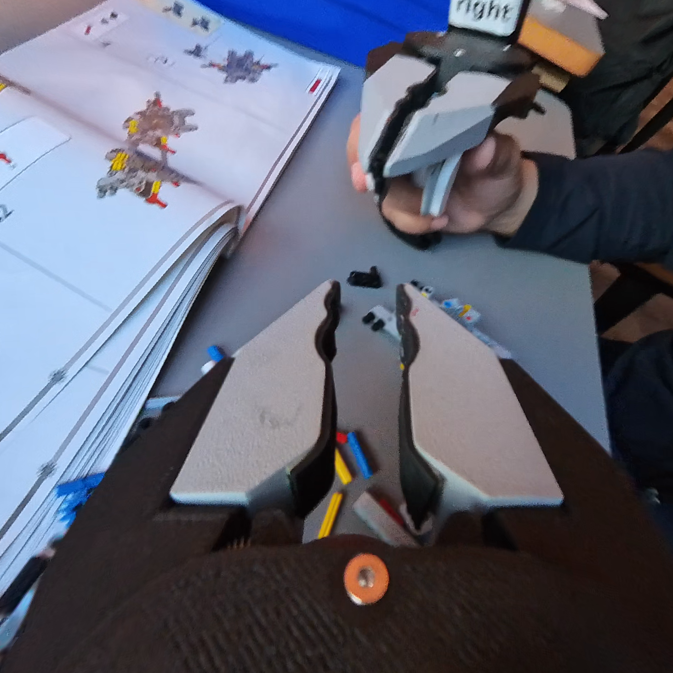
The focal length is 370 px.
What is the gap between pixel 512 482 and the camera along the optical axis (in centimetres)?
6.5

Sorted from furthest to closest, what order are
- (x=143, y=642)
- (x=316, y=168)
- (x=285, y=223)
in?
1. (x=316, y=168)
2. (x=285, y=223)
3. (x=143, y=642)

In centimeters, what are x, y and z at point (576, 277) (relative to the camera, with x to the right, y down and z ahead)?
(22.5, -5.6, 32.5)

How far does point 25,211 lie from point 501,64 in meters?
0.24

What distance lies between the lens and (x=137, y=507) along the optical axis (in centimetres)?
6.7

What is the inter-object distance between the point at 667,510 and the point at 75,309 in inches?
13.94

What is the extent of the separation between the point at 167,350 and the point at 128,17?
320 mm

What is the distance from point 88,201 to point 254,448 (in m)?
0.17

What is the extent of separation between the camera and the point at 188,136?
270 millimetres

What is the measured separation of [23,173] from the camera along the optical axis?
18.0 centimetres

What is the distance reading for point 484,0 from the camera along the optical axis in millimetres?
195

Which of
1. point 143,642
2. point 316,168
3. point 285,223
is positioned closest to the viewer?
point 143,642

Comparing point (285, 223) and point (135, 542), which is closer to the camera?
point (135, 542)

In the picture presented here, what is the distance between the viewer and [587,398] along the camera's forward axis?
10.18 inches

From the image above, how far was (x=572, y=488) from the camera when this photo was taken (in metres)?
0.06

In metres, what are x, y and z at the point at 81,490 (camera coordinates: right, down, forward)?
(-0.099, 0.060, 0.159)

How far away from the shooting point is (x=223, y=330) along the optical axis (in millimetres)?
213

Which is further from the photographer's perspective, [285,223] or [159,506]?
[285,223]

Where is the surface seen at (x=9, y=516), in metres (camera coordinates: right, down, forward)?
(-0.119, 0.066, 0.152)

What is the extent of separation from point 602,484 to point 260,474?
61mm

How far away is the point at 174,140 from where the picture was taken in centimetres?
26.5
